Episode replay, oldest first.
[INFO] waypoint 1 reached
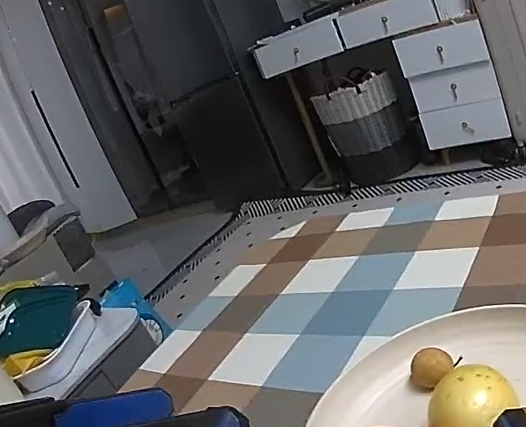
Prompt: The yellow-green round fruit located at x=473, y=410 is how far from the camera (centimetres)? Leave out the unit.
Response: 20

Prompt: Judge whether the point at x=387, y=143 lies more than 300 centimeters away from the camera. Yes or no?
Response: No

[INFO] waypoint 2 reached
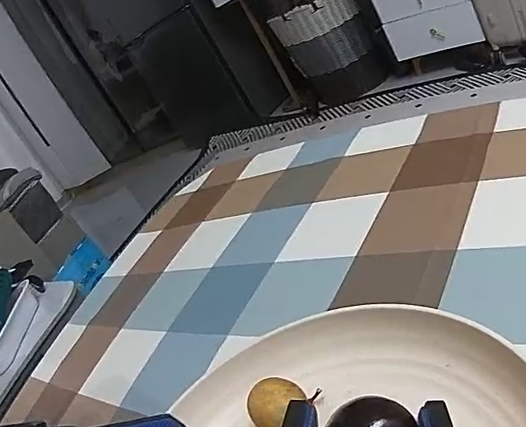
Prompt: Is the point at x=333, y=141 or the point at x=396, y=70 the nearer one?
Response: point at x=333, y=141

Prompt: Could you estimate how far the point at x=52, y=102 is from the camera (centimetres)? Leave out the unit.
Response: 300

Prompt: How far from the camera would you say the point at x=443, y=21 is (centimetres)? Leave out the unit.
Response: 156

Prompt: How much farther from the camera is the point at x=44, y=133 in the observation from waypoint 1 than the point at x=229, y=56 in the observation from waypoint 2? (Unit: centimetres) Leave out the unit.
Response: 126

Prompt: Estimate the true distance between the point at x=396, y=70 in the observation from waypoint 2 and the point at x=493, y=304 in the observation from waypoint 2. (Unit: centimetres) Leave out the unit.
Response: 183

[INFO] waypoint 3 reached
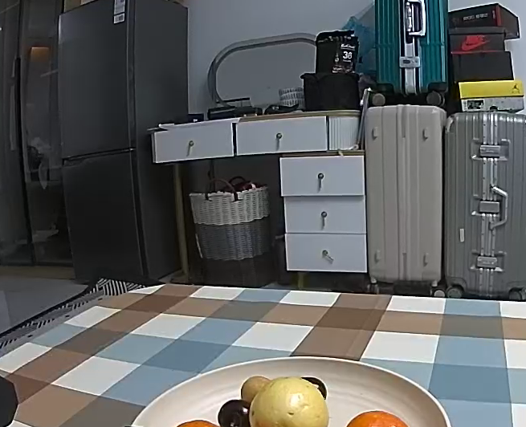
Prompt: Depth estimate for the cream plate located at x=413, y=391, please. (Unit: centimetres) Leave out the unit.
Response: 30

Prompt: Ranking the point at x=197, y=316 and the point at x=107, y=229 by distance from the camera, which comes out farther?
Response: point at x=107, y=229

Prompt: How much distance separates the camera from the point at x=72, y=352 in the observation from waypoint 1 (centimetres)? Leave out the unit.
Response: 81

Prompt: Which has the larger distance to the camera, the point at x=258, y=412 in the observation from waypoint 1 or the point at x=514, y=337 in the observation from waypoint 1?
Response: point at x=258, y=412 in the observation from waypoint 1

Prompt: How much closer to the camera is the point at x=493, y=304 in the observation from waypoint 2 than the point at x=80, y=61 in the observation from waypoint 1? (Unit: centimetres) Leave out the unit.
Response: 266

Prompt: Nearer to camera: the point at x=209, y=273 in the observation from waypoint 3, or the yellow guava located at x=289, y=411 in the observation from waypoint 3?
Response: yellow guava located at x=289, y=411 in the observation from waypoint 3

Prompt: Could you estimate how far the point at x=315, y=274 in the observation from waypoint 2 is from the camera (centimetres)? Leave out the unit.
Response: 30

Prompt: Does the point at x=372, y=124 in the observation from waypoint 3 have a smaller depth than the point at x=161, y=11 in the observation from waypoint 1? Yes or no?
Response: Yes

